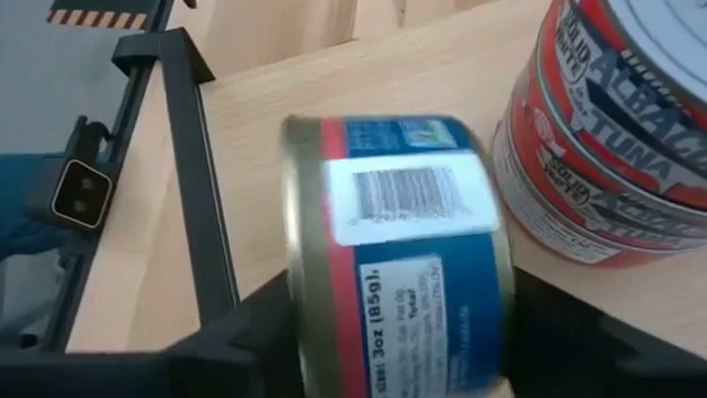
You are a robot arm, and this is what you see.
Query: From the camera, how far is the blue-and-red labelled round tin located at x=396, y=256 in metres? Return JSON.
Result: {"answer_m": 0.075}
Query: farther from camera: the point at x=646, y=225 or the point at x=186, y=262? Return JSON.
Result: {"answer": "point at x=186, y=262"}
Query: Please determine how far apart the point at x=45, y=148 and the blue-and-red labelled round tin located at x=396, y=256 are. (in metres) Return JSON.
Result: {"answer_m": 1.713}
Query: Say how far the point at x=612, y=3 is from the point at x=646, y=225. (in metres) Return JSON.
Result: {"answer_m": 0.060}
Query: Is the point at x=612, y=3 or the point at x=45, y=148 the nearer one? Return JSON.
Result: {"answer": "point at x=612, y=3"}
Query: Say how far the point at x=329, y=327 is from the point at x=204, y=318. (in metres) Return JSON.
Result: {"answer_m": 0.071}
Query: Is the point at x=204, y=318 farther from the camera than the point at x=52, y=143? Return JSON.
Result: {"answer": false}
